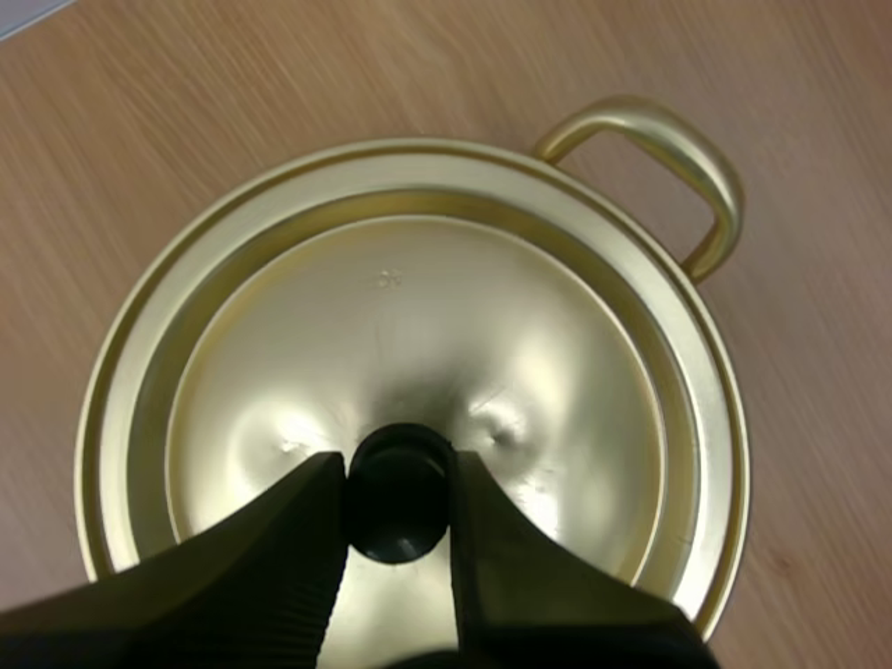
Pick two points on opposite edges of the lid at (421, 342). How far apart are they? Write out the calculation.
Real size ≈ 15.8 cm
Opposite edges: (120, 314), (731, 372)
Size in the image = √((731 - 120)² + (372 - 314)²) = 614 px
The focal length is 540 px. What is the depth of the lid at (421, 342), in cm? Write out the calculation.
Distance = focal length · real size / size in the image = 540 · 15.8 / 614 = 13.9 cm
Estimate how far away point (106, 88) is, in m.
0.198
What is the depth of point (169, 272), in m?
0.141
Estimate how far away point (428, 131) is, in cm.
20.4
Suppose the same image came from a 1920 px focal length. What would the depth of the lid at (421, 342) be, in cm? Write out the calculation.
Distance = focal length · real size / size in the image = 1920 · 15.8 / 614 = 49.4 cm
